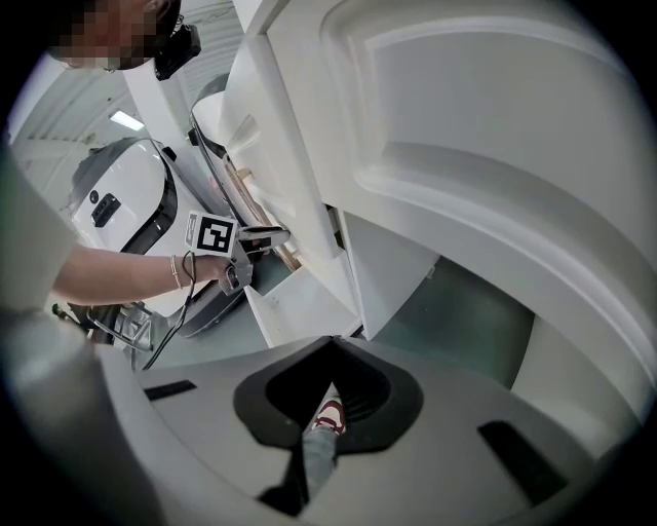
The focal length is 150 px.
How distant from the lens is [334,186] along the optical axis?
10.6 cm

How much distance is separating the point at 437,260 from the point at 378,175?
83.7cm

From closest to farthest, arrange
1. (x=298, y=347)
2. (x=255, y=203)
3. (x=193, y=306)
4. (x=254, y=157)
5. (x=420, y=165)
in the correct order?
(x=420, y=165), (x=298, y=347), (x=254, y=157), (x=255, y=203), (x=193, y=306)

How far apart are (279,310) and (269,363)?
0.630 m

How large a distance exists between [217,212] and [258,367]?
1.458 m

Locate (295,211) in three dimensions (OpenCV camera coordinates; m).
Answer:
(-0.045, -0.066, 0.182)

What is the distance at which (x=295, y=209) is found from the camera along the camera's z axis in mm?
177

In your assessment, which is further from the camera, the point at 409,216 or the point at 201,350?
the point at 201,350

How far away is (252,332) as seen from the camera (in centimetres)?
73.7

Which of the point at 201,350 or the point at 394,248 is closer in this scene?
the point at 394,248

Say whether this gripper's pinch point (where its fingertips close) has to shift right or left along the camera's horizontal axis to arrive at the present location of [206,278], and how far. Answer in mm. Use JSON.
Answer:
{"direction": "left", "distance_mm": 241}

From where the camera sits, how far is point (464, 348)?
18.39 inches

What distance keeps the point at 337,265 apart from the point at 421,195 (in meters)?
0.183

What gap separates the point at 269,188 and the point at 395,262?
0.275 meters

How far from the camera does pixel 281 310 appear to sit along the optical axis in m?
0.647

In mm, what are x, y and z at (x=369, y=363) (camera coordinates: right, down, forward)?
(19, 49, 69)

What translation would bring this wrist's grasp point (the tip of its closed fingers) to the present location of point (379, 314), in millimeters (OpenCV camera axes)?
(155, 103, 351)

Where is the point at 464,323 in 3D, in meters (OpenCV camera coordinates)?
(0.573, 0.252, 0.524)

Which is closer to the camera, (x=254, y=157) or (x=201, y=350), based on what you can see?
(x=254, y=157)

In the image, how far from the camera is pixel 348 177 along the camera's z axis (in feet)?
0.290

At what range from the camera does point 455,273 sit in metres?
0.662

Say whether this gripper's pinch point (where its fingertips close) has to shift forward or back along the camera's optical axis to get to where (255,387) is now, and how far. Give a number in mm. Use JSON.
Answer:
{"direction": "back", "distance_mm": 57}

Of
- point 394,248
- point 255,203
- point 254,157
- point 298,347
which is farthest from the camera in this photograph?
point 255,203

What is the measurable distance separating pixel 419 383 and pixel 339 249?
0.159 meters

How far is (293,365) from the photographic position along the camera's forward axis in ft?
0.223

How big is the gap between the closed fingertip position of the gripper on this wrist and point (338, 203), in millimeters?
102

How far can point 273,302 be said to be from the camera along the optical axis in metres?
0.649
